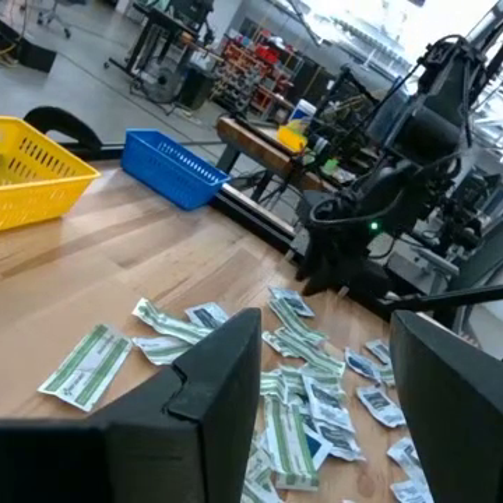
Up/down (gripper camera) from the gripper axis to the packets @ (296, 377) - down
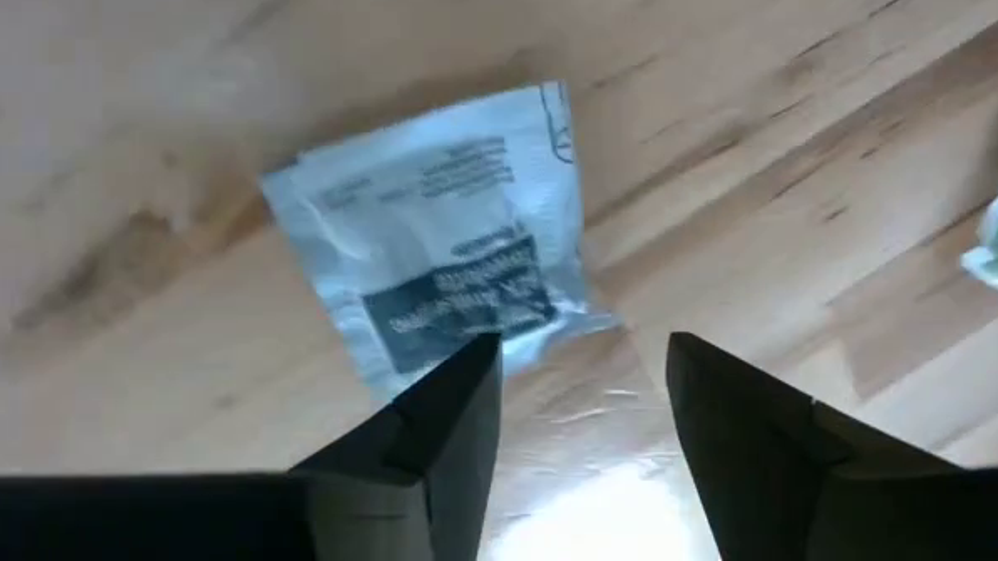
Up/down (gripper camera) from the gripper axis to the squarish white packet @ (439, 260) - up
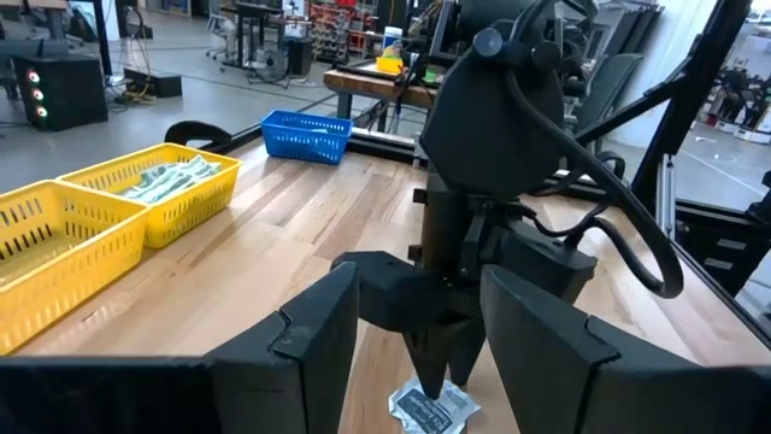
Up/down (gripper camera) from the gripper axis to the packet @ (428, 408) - down
